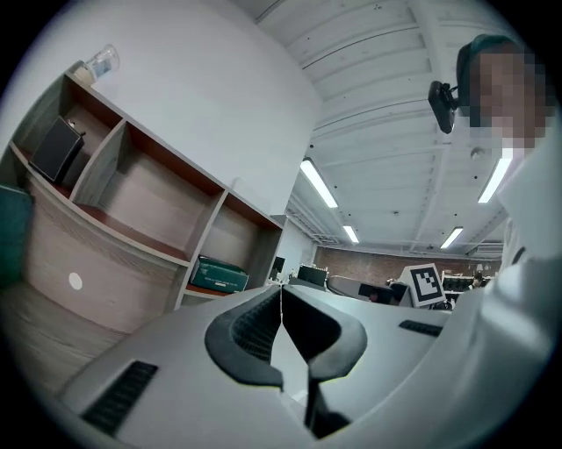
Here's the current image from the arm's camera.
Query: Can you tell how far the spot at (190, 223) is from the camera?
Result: It's about 373 mm away.
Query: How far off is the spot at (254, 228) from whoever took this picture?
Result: About 553 mm from the camera.
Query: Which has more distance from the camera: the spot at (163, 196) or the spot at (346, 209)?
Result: That's the spot at (346, 209).
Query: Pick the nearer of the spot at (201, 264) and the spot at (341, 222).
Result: The spot at (201, 264), I think.
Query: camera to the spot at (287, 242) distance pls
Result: Its depth is about 4390 mm.
